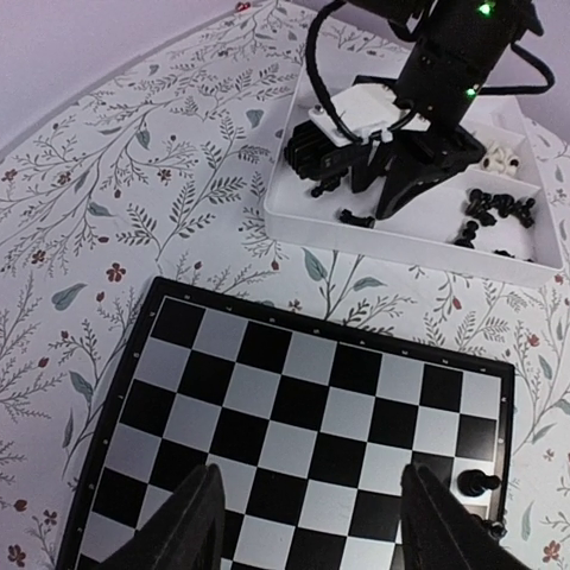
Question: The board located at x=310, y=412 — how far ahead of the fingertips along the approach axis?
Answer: 12.8 cm

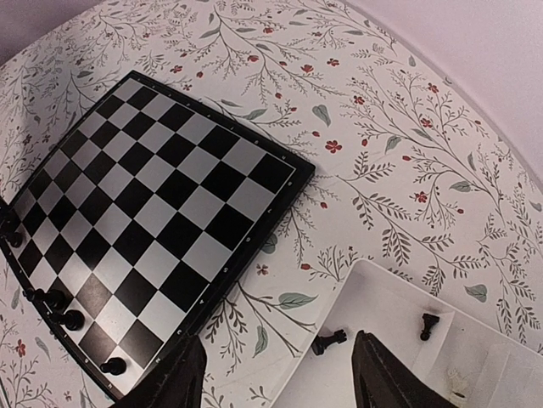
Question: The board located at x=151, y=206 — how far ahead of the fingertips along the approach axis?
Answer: 16.4 cm

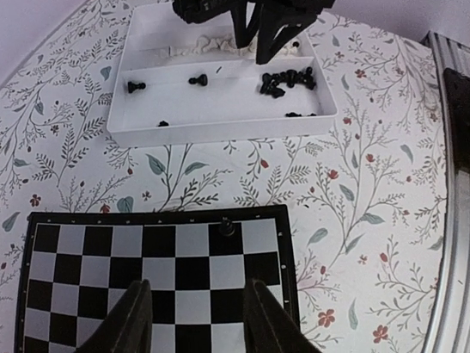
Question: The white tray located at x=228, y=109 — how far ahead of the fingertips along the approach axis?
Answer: 28.3 cm

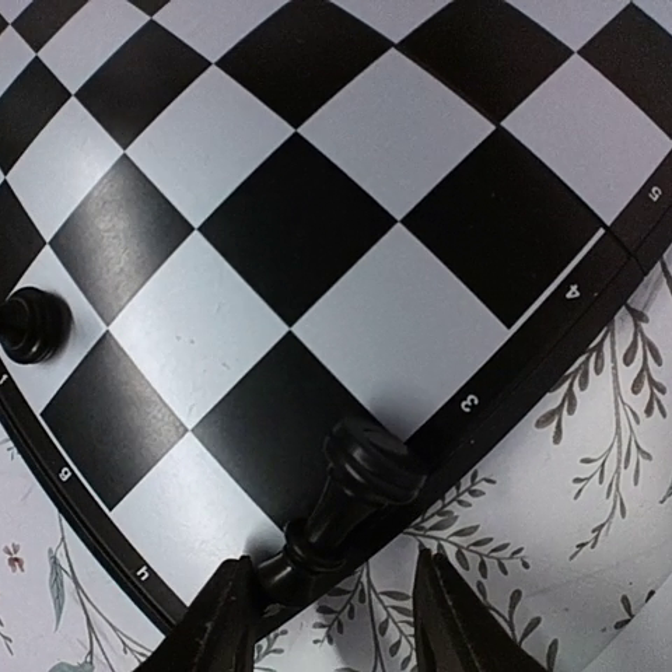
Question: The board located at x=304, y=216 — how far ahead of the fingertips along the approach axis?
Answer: 3.8 cm

